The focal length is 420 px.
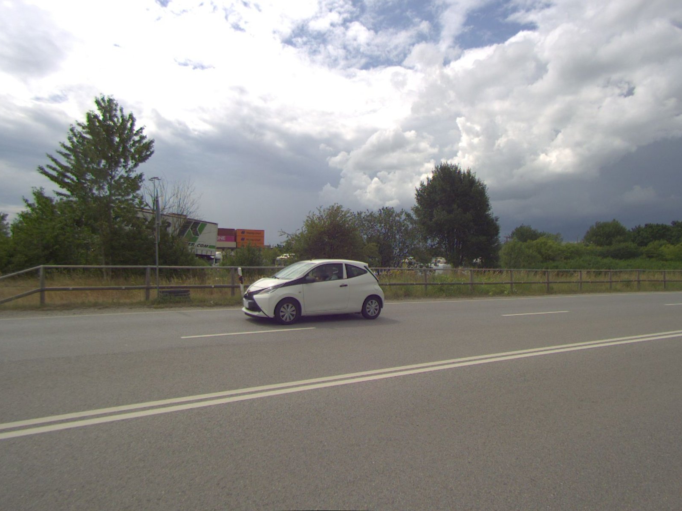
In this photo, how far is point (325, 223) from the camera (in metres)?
23.9

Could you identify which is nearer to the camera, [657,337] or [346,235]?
[657,337]

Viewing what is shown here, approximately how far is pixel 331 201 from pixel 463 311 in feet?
44.6

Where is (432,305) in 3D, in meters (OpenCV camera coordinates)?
(2.92, 1.52, 13.46)

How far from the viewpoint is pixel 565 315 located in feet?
38.1

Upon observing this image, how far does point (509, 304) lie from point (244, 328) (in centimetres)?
947

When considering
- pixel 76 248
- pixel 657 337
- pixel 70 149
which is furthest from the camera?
pixel 76 248

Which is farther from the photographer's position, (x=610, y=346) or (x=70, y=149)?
(x=70, y=149)

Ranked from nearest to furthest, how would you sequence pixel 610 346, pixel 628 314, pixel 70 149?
pixel 610 346, pixel 628 314, pixel 70 149

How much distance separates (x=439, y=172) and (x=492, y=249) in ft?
35.1

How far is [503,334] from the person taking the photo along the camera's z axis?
843 cm

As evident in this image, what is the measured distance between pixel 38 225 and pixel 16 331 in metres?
16.3

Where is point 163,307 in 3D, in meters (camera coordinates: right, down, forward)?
(-4.71, 1.33, 10.93)

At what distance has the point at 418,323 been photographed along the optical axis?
9595 millimetres

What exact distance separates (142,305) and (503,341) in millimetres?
9056

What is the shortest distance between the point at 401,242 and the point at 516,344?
20.7 metres

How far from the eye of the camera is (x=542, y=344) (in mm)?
7609

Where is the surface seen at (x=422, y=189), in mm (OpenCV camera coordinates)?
(9624, -7575, 50223)

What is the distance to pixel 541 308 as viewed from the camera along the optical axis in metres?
13.2

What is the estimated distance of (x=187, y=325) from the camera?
8.66m

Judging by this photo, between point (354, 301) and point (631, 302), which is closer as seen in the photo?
point (354, 301)

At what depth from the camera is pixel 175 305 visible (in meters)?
11.4

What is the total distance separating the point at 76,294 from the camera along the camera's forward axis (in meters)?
12.8
